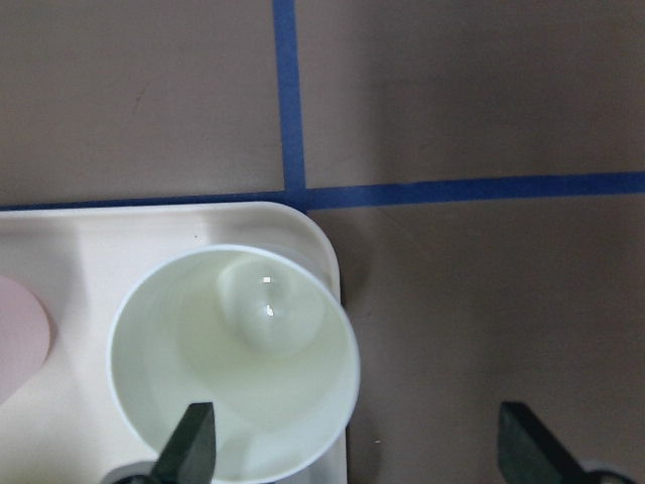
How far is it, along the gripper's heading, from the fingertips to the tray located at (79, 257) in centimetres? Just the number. 6.7
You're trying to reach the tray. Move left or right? left
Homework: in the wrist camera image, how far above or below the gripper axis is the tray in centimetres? 4.4 up
